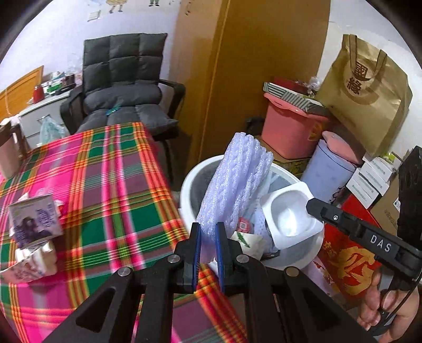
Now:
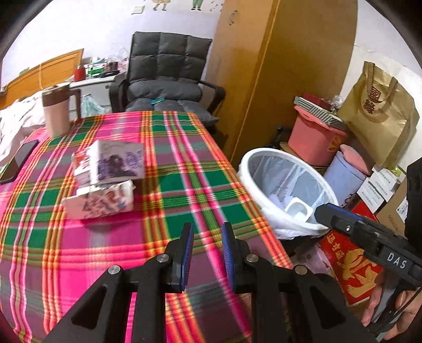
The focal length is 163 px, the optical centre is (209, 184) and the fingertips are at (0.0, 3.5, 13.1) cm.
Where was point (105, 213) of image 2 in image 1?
[34, 279]
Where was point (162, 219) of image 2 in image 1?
[83, 282]
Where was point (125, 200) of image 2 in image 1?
[41, 269]
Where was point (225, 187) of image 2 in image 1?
[154, 230]
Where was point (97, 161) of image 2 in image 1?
[13, 228]
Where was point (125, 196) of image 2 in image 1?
[39, 266]
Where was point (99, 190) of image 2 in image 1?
[20, 261]
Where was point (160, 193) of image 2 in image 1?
[81, 247]
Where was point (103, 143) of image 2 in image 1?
[12, 208]
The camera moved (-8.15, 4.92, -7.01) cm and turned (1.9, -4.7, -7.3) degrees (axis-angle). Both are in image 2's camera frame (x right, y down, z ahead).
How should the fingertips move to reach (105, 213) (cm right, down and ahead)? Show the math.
In image 1: (34, 279)
Lens distortion: too large to triangulate
Depth: about 15.2 cm
Right of the camera: about -11.5 cm
Down from the camera: about 3.1 cm
Offset = (right, down, depth) - fingertips = (-11.5, 3.1, 15.2) - (0.0, 3.5, 13.1) = (-11.5, -0.4, 2.1) cm
Between the fingers? no
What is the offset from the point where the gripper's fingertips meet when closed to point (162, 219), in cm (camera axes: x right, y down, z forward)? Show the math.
In image 1: (83, 282)
Lens distortion: too large to triangulate
Depth: about 18.8 cm
Right of the camera: about -5.6 cm
Down from the camera: about 4.2 cm
Offset = (right, down, depth) - fingertips = (-5.6, 4.2, 18.8) - (0.0, 3.5, 13.1) = (-5.6, 0.7, 5.7) cm
Between the fingers? no
